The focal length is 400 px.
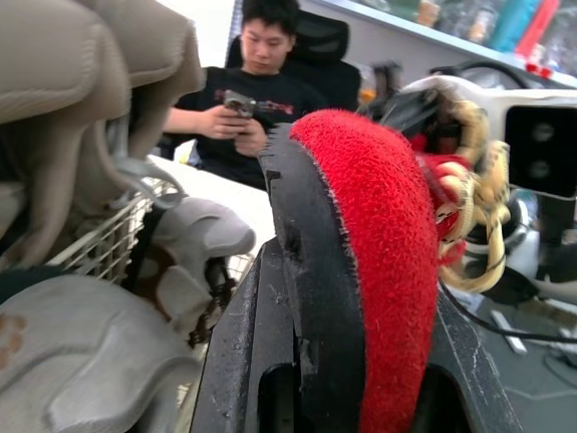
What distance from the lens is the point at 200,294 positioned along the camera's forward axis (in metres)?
0.229

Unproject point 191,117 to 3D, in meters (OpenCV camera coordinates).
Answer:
(-0.261, -0.267, 1.060)

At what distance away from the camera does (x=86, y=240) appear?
0.189 m

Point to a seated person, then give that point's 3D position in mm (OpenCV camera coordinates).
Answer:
(258, 82), at (-93, -415, 1224)

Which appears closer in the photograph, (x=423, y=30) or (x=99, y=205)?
(x=99, y=205)

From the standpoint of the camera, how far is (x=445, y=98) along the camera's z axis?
16.0 centimetres

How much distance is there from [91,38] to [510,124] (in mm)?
174

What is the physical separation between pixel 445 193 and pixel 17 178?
15.2 centimetres

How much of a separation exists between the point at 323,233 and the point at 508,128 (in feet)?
0.533

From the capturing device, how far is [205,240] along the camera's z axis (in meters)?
0.231

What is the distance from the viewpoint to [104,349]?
0.115 m

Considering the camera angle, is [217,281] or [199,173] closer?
[217,281]

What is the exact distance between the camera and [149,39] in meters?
0.163

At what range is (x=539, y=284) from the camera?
1.062 feet

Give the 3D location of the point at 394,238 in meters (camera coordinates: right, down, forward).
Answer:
(0.015, 0.003, 0.057)

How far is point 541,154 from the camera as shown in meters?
0.174

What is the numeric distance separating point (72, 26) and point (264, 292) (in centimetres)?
9.8

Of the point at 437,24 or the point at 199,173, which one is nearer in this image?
the point at 199,173

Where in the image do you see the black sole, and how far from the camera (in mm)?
(304, 262), 60 mm
